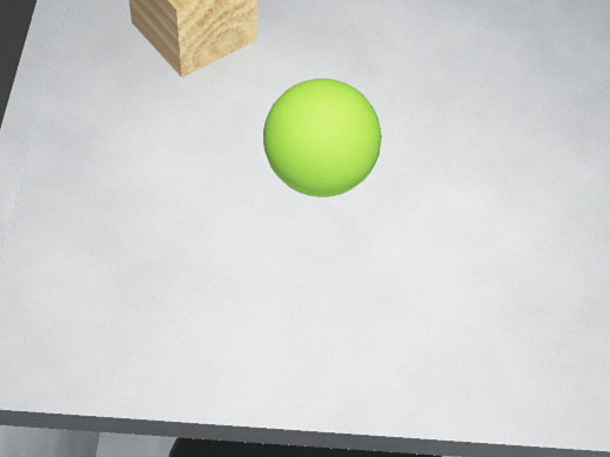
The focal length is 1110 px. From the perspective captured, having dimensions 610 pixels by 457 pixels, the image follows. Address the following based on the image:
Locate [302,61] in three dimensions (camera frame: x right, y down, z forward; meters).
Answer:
(-0.001, -0.068, 0.452)

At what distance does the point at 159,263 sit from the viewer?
0.394 m

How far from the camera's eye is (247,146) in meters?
0.426

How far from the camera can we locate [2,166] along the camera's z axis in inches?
16.35

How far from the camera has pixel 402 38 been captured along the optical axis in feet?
1.517

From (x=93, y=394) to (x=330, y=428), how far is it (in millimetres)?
78

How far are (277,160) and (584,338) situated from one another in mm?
124

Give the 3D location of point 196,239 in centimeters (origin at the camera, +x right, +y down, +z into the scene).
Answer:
(-3.9, 0.4, 40.1)

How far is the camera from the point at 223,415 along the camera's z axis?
0.362 meters

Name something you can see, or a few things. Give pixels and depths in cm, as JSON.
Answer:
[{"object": "block", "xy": [193, 7], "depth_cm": 41.9}, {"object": "ball", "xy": [322, 138], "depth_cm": 38.1}]

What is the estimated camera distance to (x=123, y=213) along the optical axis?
0.406 metres

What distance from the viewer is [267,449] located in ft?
1.994

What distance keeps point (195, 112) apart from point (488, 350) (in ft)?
0.484

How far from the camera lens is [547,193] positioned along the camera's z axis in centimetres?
41.9
